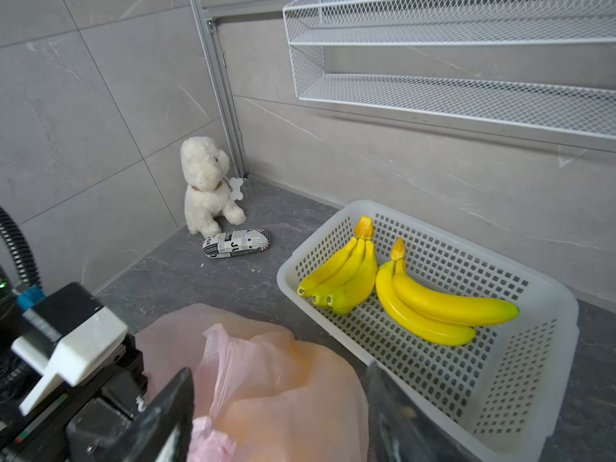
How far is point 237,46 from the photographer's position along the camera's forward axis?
0.640 m

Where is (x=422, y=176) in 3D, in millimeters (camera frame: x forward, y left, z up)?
(564, -235, 105)

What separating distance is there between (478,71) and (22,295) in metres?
0.582

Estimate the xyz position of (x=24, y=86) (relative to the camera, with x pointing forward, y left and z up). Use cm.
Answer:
(41.5, 50.4, 24.0)

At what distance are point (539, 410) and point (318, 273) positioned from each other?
29.2 centimetres

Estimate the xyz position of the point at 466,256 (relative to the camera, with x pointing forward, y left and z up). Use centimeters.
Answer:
(45.3, -26.0, -3.9)

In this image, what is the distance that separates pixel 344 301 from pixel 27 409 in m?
0.328

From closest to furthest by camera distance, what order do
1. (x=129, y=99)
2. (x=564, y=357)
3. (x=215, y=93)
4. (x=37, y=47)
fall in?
(x=564, y=357) → (x=37, y=47) → (x=129, y=99) → (x=215, y=93)

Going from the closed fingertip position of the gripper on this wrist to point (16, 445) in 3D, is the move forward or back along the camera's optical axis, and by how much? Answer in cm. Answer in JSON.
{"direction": "forward", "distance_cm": 4.8}

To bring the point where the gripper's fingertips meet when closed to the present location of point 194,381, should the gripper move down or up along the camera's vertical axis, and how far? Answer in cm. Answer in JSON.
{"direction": "down", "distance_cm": 9.4}

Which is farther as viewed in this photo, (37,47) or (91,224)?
(91,224)

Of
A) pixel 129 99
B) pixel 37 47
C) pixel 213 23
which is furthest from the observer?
pixel 213 23

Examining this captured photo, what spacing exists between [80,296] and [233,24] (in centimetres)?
68.6

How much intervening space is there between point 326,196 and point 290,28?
0.398m

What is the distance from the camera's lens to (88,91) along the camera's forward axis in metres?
0.491

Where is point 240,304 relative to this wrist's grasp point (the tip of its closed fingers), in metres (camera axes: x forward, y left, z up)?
(0.420, 0.131, -0.088)

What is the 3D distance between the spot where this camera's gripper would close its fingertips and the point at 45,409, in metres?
0.196

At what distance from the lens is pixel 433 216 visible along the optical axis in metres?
0.599

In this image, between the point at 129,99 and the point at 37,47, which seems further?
the point at 129,99

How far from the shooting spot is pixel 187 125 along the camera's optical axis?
2.259 ft

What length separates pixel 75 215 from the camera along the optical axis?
1.759ft

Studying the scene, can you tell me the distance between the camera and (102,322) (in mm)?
150

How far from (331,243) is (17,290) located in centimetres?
42.8

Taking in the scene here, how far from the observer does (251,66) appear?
65.0cm

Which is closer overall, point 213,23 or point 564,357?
point 564,357

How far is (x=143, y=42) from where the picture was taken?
0.545m

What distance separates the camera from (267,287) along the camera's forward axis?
540 mm
